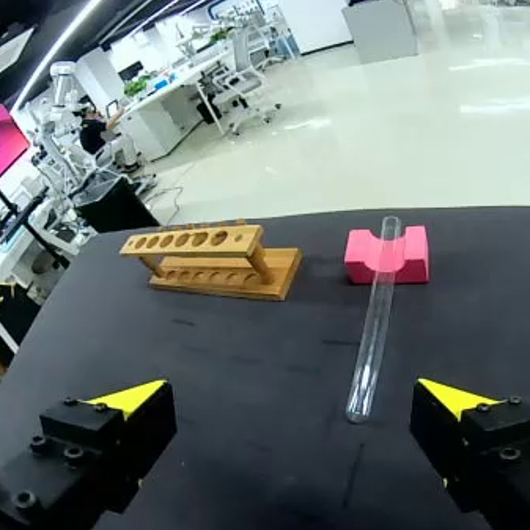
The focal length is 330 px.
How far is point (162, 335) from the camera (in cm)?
40.4
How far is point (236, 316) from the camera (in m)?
0.378
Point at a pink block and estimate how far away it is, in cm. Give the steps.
Location: (362, 255)
Opposite edges: (345, 256), (428, 254)
Size in pixels = sqrt((428 - 345)^2 + (256 - 254)^2) = 83 px
Actual size ≈ 8.1 cm
Depth = focal length * actual size / size in pixels = 330 * 8.1 / 83 = 32.2 cm
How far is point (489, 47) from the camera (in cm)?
260.5
